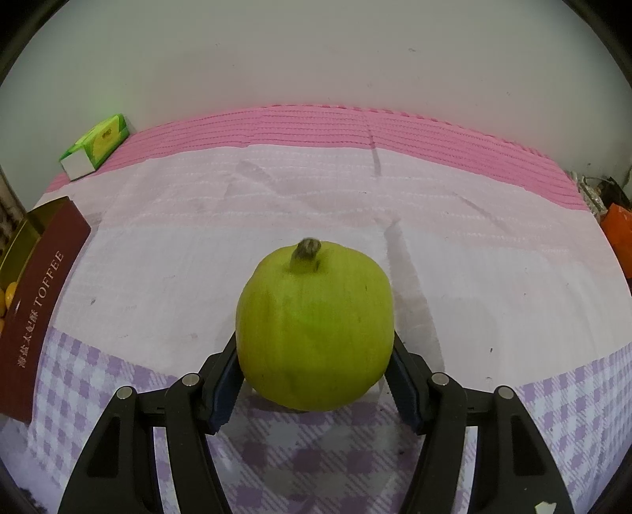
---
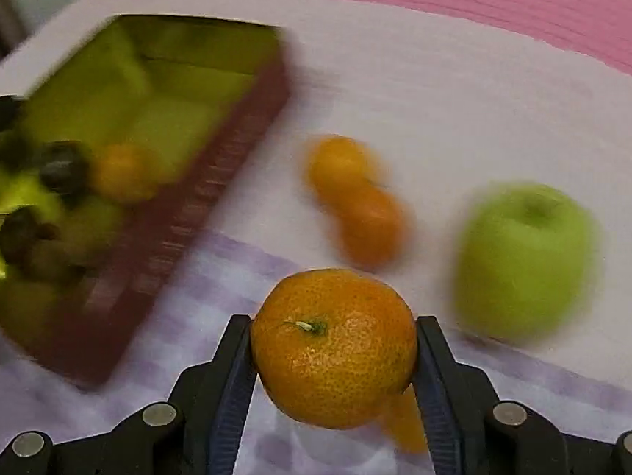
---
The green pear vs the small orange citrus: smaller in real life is the small orange citrus.
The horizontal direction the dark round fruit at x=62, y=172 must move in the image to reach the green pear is right.
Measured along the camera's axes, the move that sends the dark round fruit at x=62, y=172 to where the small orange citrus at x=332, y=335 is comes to 17.6 centimetres to the right, 5.4 centimetres down and 16.0 centimetres back.
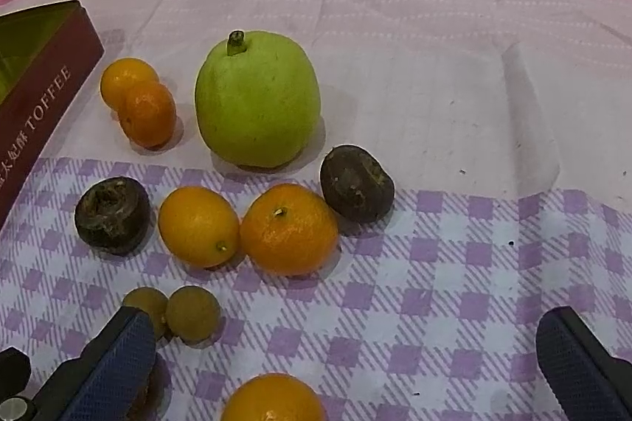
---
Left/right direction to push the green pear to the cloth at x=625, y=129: right.
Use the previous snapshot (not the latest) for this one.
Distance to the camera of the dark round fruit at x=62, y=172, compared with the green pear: farther.
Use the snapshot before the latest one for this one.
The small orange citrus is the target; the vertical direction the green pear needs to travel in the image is down.
